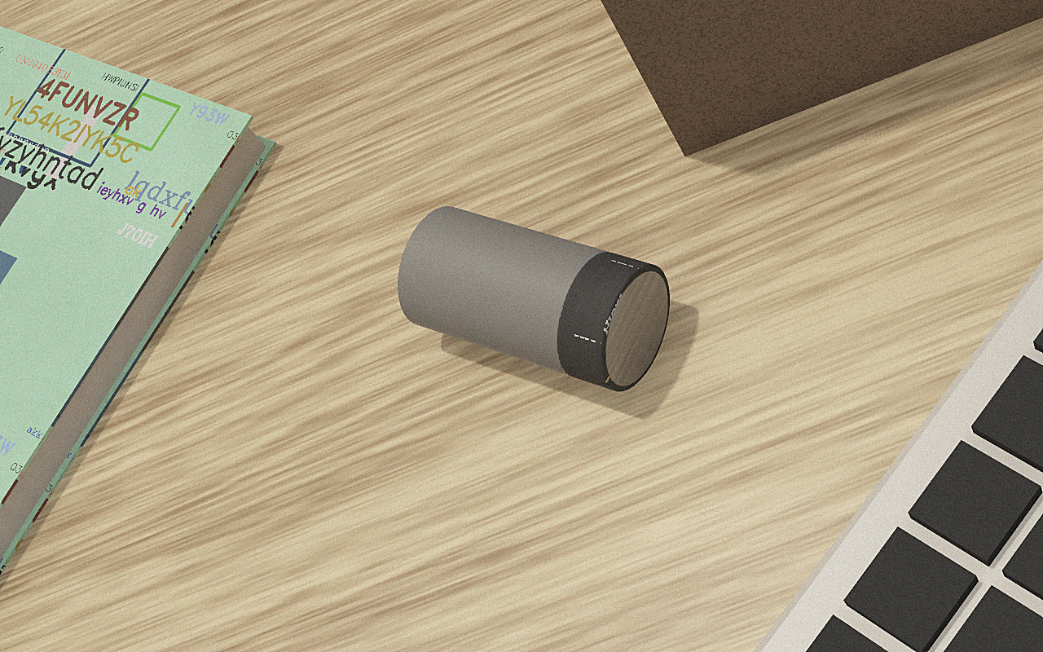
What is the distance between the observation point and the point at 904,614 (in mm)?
293

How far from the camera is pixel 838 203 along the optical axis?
0.353 m

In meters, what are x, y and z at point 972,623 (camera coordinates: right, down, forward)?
(0.075, 0.049, 0.288)

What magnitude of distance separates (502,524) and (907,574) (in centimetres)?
8.7

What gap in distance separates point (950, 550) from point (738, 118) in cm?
10.9

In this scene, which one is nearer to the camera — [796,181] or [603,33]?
[796,181]

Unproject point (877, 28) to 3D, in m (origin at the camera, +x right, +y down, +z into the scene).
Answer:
(0.071, -0.060, 0.349)

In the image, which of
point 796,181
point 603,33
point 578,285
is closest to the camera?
point 578,285

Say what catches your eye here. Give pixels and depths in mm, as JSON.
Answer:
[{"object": "battery", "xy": [534, 297], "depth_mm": 339}]

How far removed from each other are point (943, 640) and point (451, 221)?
0.130 metres

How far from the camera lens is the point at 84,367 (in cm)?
39.1

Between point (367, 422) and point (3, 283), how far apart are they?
10.3cm

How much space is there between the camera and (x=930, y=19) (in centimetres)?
34.9

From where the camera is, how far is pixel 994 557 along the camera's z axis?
295 mm

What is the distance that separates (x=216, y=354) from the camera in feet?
1.296

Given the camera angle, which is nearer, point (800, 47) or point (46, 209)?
point (800, 47)

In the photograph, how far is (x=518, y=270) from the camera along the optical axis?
1.124 ft

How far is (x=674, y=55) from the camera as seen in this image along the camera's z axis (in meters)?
0.344
